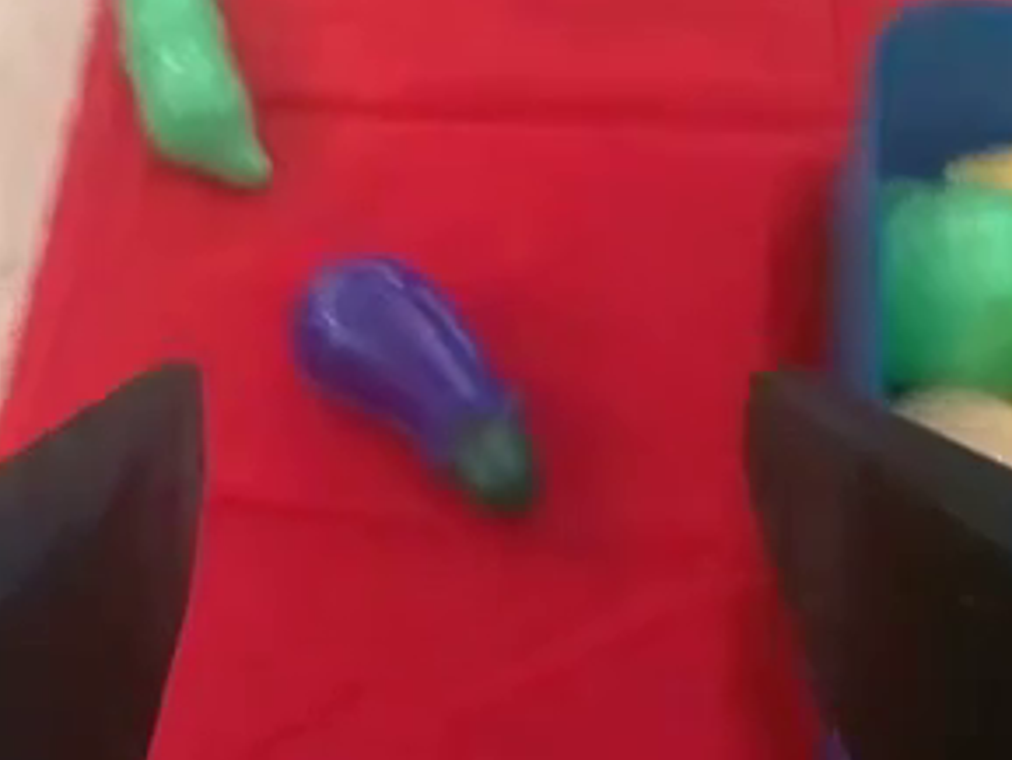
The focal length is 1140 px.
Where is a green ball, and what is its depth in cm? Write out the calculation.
Position in the image: (982, 260)
Edge pixels: (982, 187), (982, 390)
Size in the image = 390 − 187 = 203 px
Real size ≈ 4.4 cm
Depth = focal length × real size ÷ size in the image = 1140 × 4.4 ÷ 203 = 24.7 cm
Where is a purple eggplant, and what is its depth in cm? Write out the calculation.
Position in the image: (379, 337)
Edge pixels: (308, 287), (527, 444)
Size in the image = √((527 − 308)² + (444 − 287)²) = 269 px
Real size ≈ 6.4 cm
Depth = focal length × real size ÷ size in the image = 1140 × 6.4 ÷ 269 = 27.1 cm
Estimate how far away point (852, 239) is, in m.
0.244
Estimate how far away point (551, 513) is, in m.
0.271
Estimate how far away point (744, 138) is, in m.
0.312
